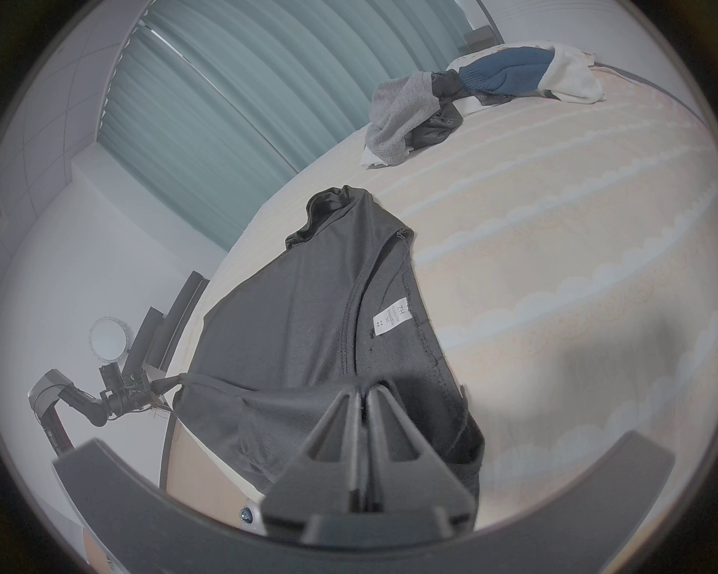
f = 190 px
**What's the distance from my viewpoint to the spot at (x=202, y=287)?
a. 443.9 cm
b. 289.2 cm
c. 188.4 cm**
c

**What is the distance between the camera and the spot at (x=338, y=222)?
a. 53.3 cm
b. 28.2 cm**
b

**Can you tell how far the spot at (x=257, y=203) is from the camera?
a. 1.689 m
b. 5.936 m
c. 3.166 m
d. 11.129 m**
a

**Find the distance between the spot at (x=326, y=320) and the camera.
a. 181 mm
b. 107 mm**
a

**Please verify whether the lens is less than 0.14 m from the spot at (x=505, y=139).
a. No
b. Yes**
a

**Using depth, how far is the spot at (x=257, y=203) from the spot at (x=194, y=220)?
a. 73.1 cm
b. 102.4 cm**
b

